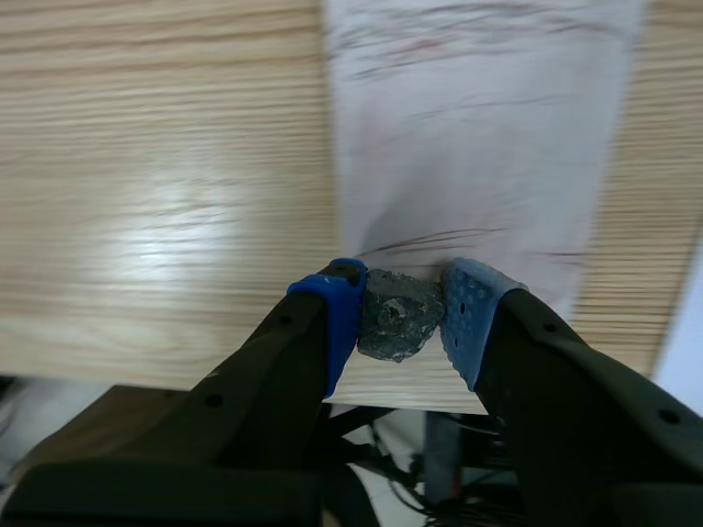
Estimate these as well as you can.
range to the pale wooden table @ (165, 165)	125 mm.
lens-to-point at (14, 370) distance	193 mm.
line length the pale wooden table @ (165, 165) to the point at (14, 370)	141 mm.
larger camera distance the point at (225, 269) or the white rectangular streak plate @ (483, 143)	The point at (225, 269).
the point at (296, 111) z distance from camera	111 mm.
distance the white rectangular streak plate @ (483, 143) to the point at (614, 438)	64 mm.
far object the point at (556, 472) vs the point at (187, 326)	The point at (187, 326).
